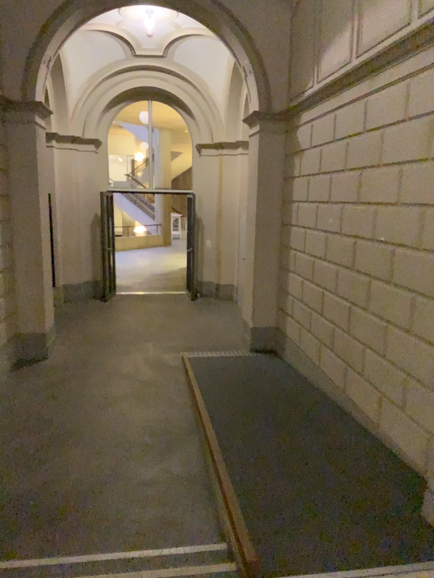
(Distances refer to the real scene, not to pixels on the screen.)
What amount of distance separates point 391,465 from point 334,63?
3.55 metres

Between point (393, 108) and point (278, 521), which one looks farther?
point (393, 108)

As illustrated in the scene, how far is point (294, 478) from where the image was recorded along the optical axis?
300 cm

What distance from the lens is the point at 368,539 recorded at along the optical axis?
2389 mm

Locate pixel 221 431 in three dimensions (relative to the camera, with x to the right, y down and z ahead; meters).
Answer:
(0.04, 1.15, 3.71)

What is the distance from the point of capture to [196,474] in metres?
3.62

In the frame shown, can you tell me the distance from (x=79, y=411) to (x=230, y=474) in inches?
81.9

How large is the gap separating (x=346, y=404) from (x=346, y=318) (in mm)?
765

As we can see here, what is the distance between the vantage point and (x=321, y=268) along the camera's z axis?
4844mm

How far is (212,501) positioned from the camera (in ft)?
10.7

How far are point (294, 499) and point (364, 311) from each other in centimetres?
171

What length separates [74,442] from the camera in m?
4.01

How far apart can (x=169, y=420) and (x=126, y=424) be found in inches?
15.5

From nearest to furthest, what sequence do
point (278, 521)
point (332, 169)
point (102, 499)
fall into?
point (278, 521)
point (102, 499)
point (332, 169)

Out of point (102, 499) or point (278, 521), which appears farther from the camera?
point (102, 499)

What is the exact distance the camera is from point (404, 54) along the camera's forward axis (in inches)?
128

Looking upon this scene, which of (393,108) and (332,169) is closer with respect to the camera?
(393,108)

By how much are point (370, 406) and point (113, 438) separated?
7.03ft

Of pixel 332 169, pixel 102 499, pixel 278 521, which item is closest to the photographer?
pixel 278 521

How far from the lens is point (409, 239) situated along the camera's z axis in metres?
3.23

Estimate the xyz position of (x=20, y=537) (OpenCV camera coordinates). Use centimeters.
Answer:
(-117, 153, 289)

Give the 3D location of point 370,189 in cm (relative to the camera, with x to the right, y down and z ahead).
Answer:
(121, -73, 378)

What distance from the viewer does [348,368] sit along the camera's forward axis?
4.21m
